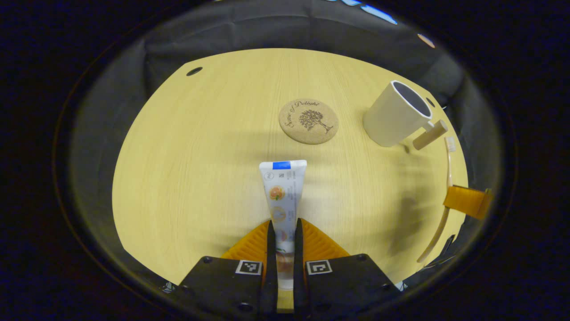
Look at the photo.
The cup at pixel column 396, row 113 lies at roughly 140 mm from the camera.
The straight-line distance between the white toothpaste tube at pixel column 283, row 201 and pixel column 345, row 134 is 168 mm.
From the round cork coaster at pixel column 308, row 120 to the cup at pixel column 396, row 113 it is 142 mm.
In camera coordinates, the white toothpaste tube at pixel column 283, row 201 has a depth of 113 mm.
The camera is separated from pixel column 302, row 265 by 72 mm.
In this image, the depth of the light wooden table at pixel column 200, row 146 is roughly 200 mm.
